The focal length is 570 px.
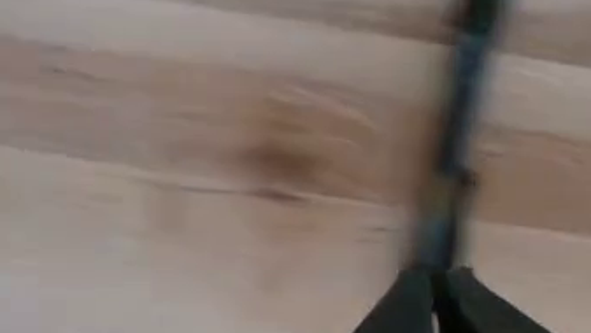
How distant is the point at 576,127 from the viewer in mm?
135

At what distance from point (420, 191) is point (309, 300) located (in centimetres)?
4.5

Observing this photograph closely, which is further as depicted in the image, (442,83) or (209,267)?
(209,267)

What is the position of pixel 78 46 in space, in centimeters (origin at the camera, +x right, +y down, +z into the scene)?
(-5.3, -3.0, 15.4)

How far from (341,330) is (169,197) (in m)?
0.061

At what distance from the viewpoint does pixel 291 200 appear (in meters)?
0.155

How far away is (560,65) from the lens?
5.20 inches

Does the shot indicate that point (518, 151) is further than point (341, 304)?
No

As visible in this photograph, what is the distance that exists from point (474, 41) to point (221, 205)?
79 millimetres

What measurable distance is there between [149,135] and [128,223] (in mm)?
27

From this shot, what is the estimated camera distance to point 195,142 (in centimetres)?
15.5

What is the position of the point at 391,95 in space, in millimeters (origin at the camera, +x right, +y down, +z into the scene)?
(25, -18, 142)

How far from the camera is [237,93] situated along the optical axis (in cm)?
14.9

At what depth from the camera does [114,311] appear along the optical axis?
17.4 centimetres

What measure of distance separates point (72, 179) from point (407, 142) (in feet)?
0.299

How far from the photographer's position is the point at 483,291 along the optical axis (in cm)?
8.8

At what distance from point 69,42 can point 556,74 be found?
12.2 centimetres

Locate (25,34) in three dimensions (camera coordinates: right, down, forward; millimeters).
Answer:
(-66, -33, 155)

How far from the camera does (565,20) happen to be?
0.424 ft

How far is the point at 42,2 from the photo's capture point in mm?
152

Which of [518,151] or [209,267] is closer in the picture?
[518,151]
